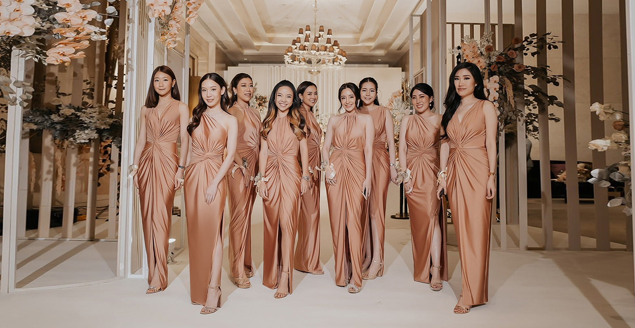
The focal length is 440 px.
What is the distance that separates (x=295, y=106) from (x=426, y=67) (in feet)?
9.30

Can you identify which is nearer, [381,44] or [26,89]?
[26,89]

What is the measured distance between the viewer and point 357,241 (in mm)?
3761

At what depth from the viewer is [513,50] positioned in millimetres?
5036

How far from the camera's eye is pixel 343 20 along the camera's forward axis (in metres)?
11.3

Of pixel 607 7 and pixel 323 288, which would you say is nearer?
pixel 323 288

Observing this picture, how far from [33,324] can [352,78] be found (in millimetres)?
12605

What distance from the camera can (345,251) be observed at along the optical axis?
3931 mm

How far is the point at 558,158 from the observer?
36.3ft

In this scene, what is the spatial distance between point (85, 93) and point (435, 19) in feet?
15.4

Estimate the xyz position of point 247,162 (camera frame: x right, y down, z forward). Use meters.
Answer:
(-0.64, -0.02, 4.06)

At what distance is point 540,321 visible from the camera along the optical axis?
3.06 metres

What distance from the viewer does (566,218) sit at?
28.2 ft

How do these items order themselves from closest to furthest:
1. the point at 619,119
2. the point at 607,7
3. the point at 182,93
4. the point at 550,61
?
the point at 619,119 → the point at 182,93 → the point at 607,7 → the point at 550,61

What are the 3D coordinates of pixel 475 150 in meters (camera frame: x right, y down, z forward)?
(1.20, -0.10, 3.36)

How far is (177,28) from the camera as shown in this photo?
4075mm

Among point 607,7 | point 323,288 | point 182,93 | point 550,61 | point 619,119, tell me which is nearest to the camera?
point 619,119

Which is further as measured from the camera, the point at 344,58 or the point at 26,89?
the point at 344,58

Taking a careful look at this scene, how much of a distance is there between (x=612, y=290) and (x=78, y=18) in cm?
466

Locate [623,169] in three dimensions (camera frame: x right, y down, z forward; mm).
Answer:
(1992, 38, 2884)

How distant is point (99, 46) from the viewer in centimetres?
578

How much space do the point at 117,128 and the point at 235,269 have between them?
2883 millimetres

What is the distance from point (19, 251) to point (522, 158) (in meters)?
5.95
